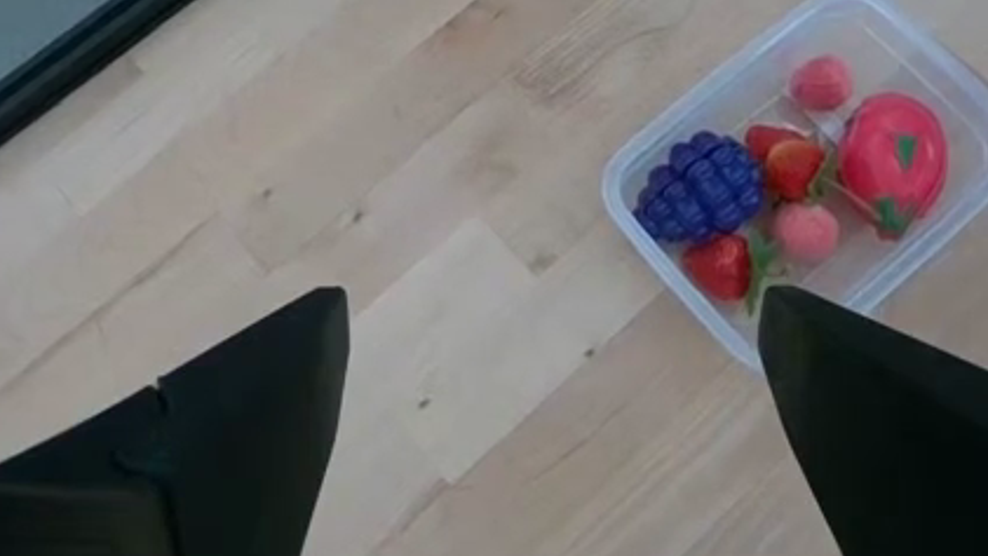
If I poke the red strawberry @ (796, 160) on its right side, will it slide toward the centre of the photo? yes
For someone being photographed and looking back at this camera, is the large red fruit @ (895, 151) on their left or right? left
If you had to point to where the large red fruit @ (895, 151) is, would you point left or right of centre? right
